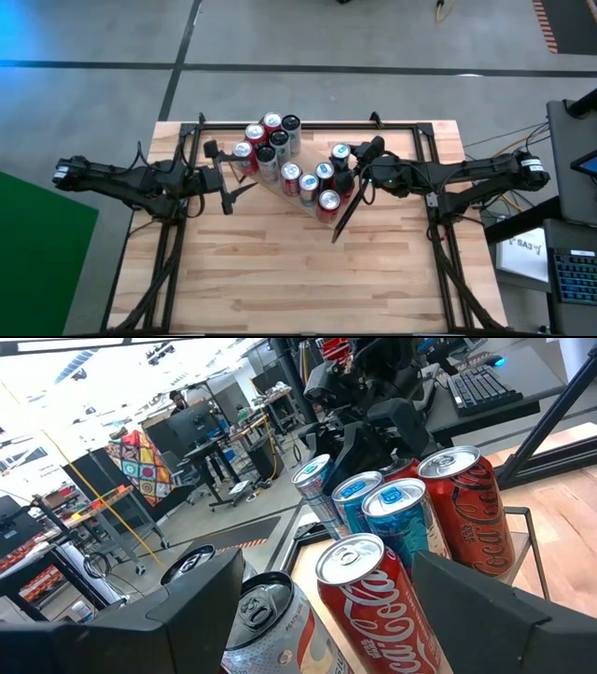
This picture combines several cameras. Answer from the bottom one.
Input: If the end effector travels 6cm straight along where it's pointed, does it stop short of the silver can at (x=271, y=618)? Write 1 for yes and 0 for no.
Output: 0
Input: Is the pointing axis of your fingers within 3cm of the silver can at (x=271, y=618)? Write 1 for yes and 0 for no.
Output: 0
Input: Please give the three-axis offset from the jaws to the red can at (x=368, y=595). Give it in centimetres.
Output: Right: 3cm; down: 6cm; forward: 7cm.
